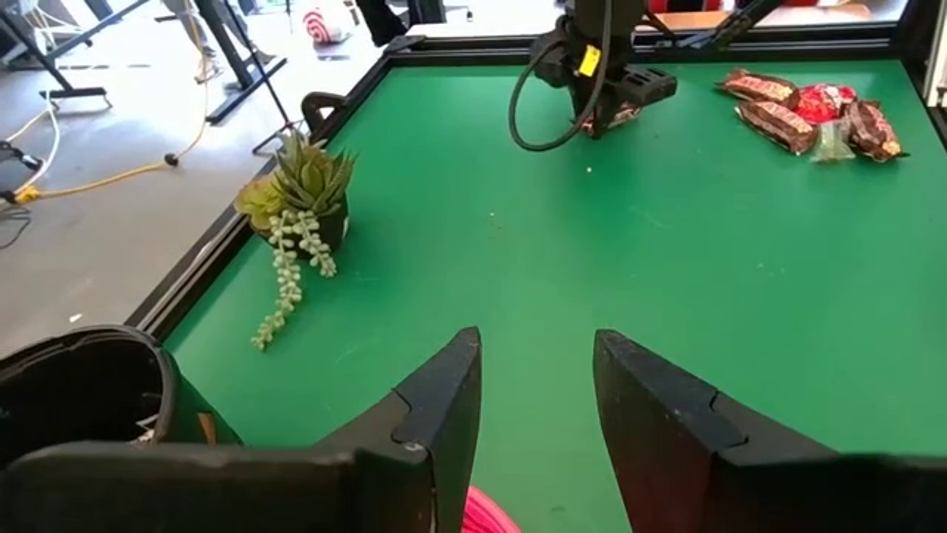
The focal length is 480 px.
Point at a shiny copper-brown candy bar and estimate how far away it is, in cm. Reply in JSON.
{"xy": [771, 119], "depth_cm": 52.7}
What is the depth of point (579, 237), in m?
0.475
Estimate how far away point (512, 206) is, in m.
0.522
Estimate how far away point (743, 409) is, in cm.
6.7
